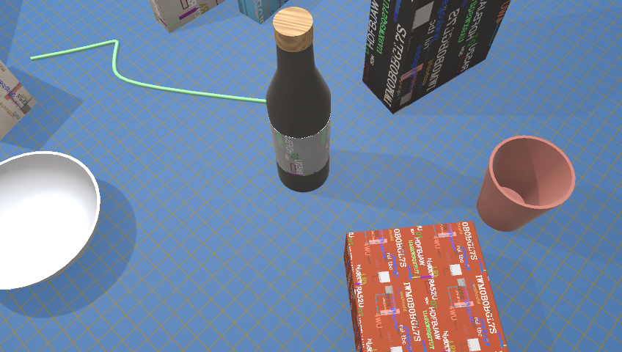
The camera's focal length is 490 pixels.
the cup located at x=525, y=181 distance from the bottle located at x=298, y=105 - 27.2 cm.
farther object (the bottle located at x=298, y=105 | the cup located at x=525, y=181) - The cup.
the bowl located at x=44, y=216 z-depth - 54.5 cm.
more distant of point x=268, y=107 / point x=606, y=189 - Point x=606, y=189.
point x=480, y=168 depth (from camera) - 56.6 cm.
